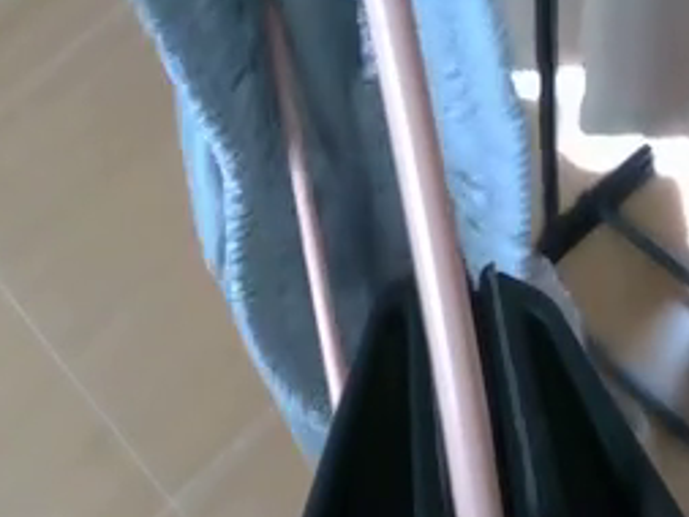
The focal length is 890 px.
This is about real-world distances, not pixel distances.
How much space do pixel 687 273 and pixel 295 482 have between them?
0.56 metres

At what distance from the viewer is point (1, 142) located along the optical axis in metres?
1.50

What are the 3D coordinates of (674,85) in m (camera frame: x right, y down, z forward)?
(0.381, -0.199, 1.017)

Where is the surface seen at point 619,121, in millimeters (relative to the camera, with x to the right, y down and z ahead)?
(363, -180, 1161)

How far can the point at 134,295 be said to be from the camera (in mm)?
1296

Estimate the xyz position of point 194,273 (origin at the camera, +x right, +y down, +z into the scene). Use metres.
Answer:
(-0.214, 0.023, 1.289)

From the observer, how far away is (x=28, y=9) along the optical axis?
5.330ft

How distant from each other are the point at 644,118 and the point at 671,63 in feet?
0.44

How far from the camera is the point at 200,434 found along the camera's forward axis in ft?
3.84

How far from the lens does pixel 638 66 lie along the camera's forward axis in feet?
3.40

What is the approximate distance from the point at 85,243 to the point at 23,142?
0.25m

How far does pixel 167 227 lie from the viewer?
52.56 inches

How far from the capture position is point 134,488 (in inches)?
45.63

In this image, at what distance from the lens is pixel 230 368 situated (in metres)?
1.20

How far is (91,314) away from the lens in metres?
1.30
